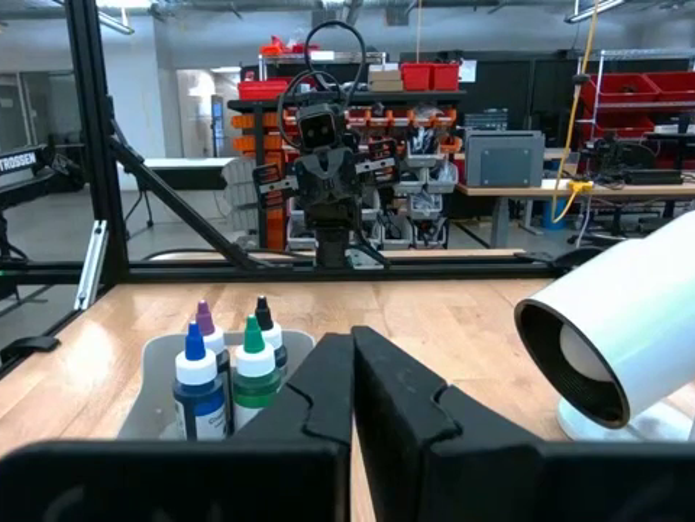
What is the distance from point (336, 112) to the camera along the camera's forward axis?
23.58 inches

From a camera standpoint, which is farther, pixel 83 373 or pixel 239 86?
pixel 239 86

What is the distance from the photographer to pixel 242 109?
252.4 cm

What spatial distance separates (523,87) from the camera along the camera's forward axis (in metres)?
3.851

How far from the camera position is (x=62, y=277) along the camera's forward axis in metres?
0.740

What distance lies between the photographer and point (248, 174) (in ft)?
8.646

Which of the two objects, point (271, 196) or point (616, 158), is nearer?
point (271, 196)

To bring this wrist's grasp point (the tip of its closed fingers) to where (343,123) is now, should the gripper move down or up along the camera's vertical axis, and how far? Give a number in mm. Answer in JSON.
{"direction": "up", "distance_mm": 200}

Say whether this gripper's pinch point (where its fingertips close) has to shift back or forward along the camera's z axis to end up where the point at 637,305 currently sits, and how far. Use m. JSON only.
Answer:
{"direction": "forward", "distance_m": 0.215}

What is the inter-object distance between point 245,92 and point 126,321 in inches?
85.18

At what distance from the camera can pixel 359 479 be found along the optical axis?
0.344 meters

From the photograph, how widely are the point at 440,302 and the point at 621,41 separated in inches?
194.57

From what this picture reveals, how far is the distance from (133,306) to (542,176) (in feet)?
6.881

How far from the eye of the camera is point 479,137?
2246 mm

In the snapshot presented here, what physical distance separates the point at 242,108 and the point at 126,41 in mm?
2658

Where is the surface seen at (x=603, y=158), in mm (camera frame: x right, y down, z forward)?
(1385, -557, 2686)

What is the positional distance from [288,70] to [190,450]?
12.068ft

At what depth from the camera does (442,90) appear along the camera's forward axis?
220.5cm

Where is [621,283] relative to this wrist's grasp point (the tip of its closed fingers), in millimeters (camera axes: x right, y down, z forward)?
(184, -4, 225)

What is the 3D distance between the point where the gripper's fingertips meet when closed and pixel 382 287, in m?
0.628

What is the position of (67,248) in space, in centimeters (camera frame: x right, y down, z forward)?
(-183.4, -8.1, 290.8)

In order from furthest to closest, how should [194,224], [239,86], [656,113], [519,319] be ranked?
[656,113], [239,86], [194,224], [519,319]

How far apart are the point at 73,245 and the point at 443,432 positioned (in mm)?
3447

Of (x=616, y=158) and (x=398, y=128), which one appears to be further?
(x=616, y=158)

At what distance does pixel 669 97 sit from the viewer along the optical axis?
382.1 cm

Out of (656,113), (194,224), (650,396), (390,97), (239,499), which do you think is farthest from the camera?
(656,113)

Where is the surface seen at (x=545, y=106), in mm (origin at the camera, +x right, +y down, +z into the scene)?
(1560, -1228, 3882)
